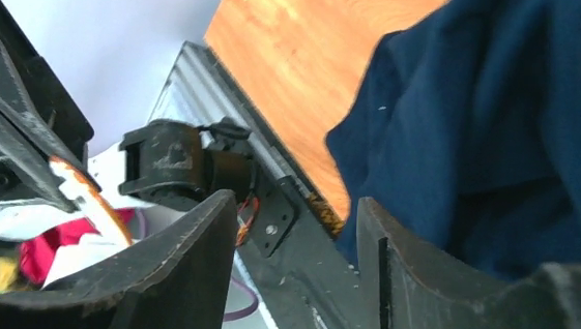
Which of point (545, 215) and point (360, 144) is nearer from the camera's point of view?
point (545, 215)

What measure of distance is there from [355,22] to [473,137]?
26.9 centimetres

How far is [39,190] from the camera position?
0.645ft

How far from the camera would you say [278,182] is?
501 millimetres

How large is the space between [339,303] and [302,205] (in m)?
0.11

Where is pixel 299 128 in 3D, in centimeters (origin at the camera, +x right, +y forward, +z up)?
(1.1, 49.3, 4.0)

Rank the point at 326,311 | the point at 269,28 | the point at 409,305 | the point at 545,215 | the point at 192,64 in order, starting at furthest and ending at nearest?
the point at 192,64 > the point at 269,28 > the point at 326,311 > the point at 545,215 > the point at 409,305

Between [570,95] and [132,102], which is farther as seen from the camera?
[132,102]

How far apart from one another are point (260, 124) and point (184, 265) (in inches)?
18.22

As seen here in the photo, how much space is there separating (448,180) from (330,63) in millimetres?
271

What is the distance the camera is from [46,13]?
61.0cm

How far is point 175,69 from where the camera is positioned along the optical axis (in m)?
0.74

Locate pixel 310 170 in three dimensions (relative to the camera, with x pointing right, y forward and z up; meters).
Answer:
(0.022, 0.472, -0.006)

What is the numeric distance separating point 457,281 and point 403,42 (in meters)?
0.29

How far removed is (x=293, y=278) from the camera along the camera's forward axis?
0.46m

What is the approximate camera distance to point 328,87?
46.6 centimetres

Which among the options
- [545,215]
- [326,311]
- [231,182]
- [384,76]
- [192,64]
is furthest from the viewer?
[192,64]

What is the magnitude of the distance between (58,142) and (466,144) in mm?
183

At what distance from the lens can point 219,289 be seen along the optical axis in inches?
5.00

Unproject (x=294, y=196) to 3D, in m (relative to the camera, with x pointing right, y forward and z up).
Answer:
(0.005, 0.481, -0.034)

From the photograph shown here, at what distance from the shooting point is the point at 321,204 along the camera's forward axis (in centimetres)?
46.8

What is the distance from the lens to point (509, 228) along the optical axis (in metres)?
0.30

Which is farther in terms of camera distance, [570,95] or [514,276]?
[514,276]
